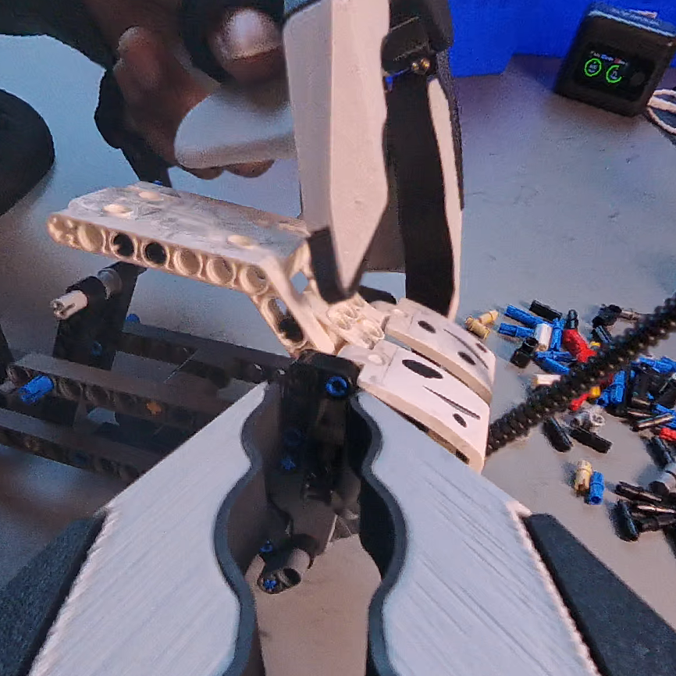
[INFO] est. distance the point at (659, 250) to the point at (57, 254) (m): 0.34
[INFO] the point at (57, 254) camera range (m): 0.29
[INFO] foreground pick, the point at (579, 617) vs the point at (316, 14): point at (579, 617)
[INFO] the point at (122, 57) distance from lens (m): 0.22
